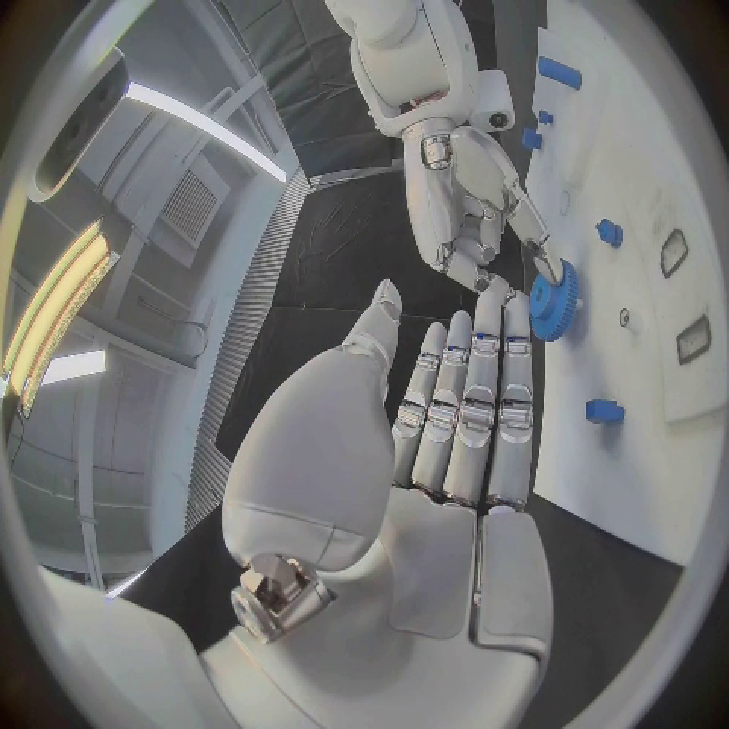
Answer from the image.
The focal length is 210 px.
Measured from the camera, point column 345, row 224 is 100.2 centimeters away.
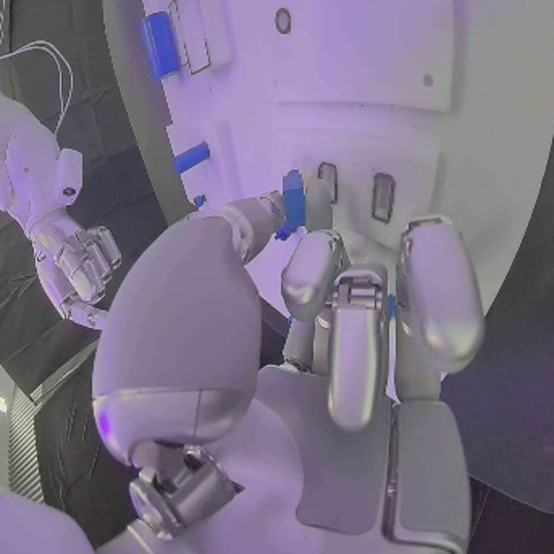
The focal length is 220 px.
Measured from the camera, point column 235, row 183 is 21.6 centimeters away.
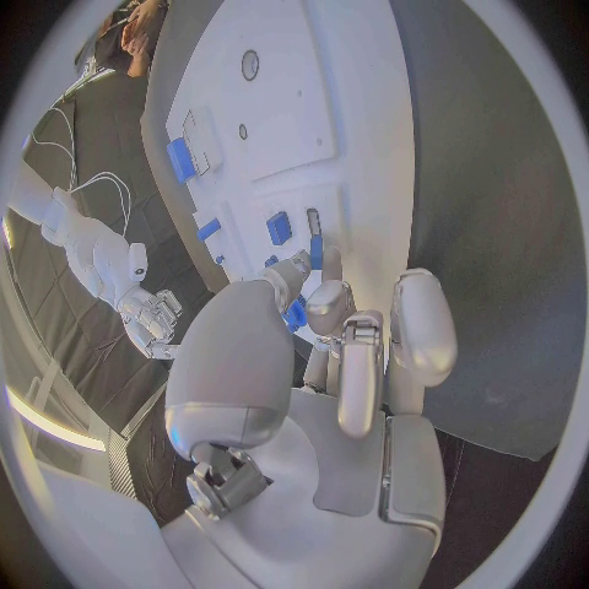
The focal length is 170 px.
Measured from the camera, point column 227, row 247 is 26.5 centimeters away.
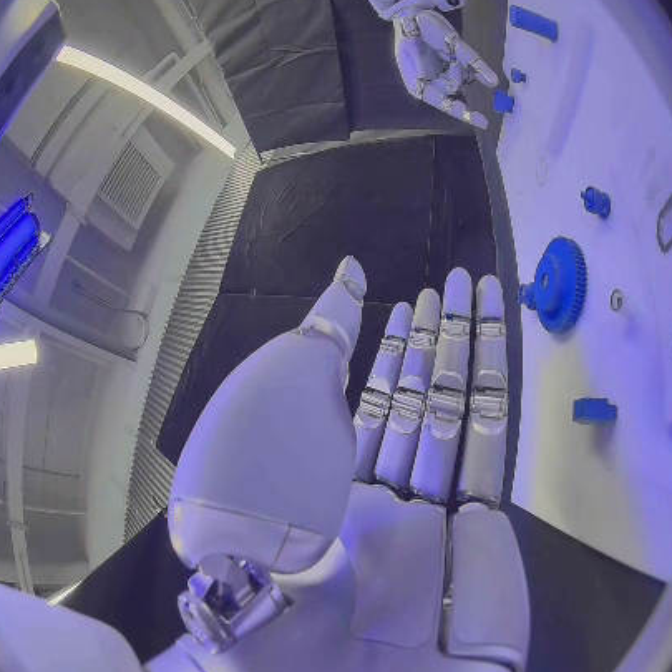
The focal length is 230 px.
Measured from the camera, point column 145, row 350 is 121.5 centimeters away.
